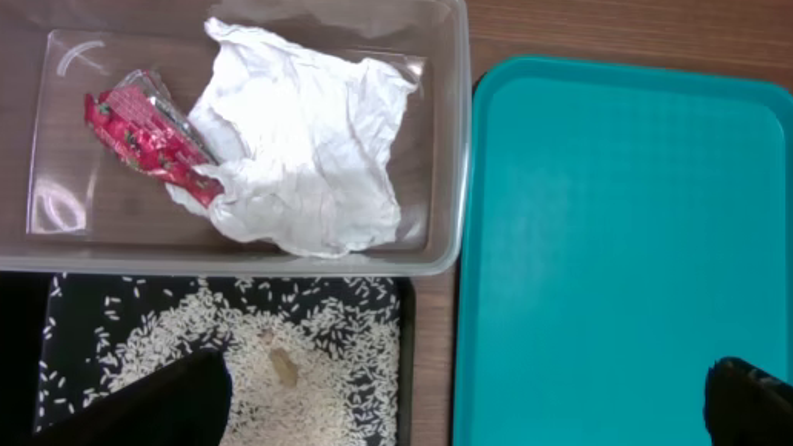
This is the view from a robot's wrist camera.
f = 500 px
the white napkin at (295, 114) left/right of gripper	left
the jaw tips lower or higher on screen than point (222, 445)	higher
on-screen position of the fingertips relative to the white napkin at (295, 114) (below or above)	below
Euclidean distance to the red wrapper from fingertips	35.1 cm
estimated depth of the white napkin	37.3 cm
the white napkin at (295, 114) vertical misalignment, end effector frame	down: 3.5 cm
